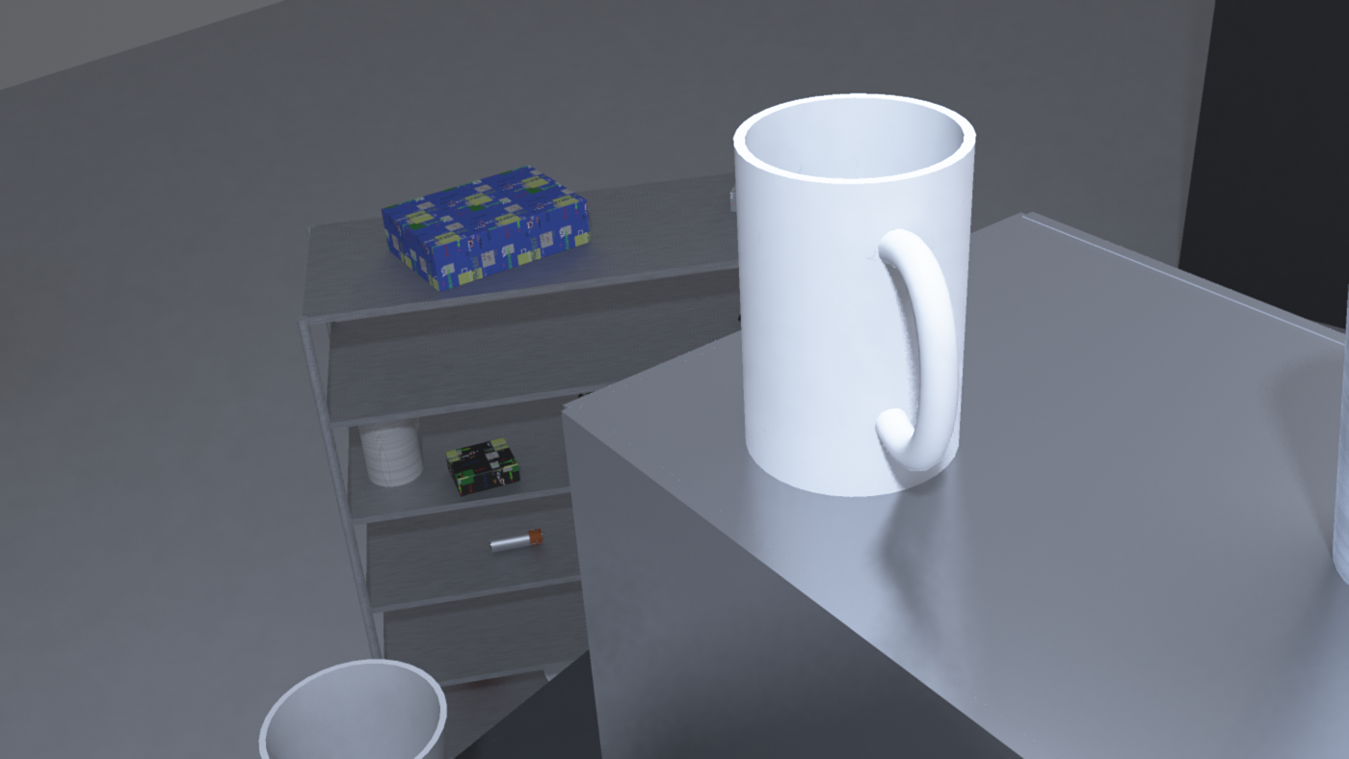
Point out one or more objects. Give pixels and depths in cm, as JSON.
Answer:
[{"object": "mug", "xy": [852, 289], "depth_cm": 38.4}]

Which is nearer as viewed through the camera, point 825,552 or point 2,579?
point 825,552

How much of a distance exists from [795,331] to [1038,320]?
0.14 m

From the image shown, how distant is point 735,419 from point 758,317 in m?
0.06

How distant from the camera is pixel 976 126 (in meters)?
3.96

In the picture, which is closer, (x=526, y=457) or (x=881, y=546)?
(x=881, y=546)

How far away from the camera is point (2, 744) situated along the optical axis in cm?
210.0

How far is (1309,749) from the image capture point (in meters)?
0.33

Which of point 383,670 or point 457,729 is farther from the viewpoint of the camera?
point 457,729

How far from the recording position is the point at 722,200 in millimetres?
1843

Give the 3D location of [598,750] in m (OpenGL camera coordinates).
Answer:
(-0.041, -0.200, -0.763)

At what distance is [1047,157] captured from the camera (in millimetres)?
3744

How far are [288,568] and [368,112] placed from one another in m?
2.26

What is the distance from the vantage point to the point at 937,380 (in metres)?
0.36

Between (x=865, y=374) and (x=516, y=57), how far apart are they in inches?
176.80

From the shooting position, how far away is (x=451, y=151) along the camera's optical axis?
4.03 m

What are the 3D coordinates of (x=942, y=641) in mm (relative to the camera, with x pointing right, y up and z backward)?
(69, -67, -364)

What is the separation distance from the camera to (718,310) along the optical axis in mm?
1890
